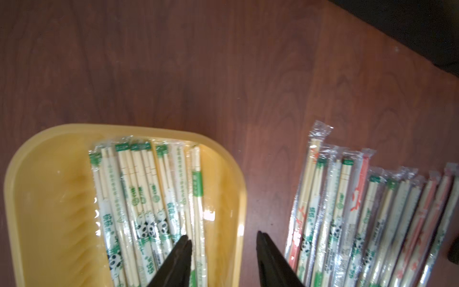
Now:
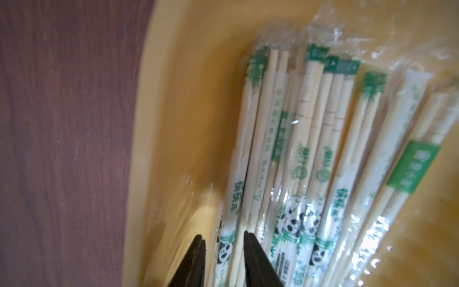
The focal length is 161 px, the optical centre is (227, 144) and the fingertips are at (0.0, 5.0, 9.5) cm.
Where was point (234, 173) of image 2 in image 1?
[100, 211]
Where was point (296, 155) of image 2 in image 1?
[130, 192]
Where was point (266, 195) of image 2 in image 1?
[127, 218]
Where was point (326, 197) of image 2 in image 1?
[164, 209]
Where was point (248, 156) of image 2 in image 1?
[107, 199]
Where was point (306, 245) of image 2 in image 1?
[166, 241]
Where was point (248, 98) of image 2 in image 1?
[95, 172]
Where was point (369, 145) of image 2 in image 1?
[172, 177]
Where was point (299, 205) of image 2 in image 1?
[149, 218]
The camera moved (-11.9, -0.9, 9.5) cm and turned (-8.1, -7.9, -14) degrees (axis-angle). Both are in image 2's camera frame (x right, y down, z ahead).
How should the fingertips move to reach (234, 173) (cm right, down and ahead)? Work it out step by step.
Same point in image 1: (100, 211)
Lens distortion: small
Corrected for the turn = (100, 211) rotated by (8.1, 7.9, 14) degrees = (128, 155)
Disparity in x = 128 - 234 = -106 px
Pixels from centre = 128 - 227 = -99 px
Depth = (focal length * move right - pixels from centre * move ahead) / disparity = (161 * (-11.9) - (-99) * 9.5) / (-106) = (-1915.9 - (-940.5)) / (-106) = -975.4 / (-106) = 9.2 cm
Right of the camera = (x - centre x) * depth / focal length = (234 - 227) * 9.2 / 161 = 0.4 cm
Down from the camera = (y - centre y) * depth / focal length = (173 - 144) * 9.2 / 161 = 1.7 cm
Offset = (right, down, depth) - fingertips = (0.4, 1.7, 9.2) - (0.0, 5.0, 9.5) = (0.4, -3.3, -0.3) cm
Between the fingers? no
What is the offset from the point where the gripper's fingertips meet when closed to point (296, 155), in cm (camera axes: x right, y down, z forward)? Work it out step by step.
Same point in image 1: (130, 192)
Lens distortion: small
Corrected for the turn = (130, 192) rotated by (8.1, 7.9, 14) degrees = (154, 146)
Disparity in x = 154 - 296 = -142 px
Pixels from centre = 154 - 227 = -73 px
Depth = (focal length * move right - pixels from centre * move ahead) / disparity = (161 * (-11.9) - (-73) * 9.5) / (-142) = (-1915.9 - (-693.5)) / (-142) = -1222.4 / (-142) = 8.6 cm
Right of the camera = (x - centre x) * depth / focal length = (296 - 227) * 8.6 / 161 = 3.7 cm
Down from the camera = (y - centre y) * depth / focal length = (155 - 144) * 8.6 / 161 = 0.6 cm
Offset = (right, down, depth) - fingertips = (3.7, 0.6, 8.6) - (0.0, 5.0, 9.5) = (3.7, -4.4, -0.9) cm
Between the fingers? no
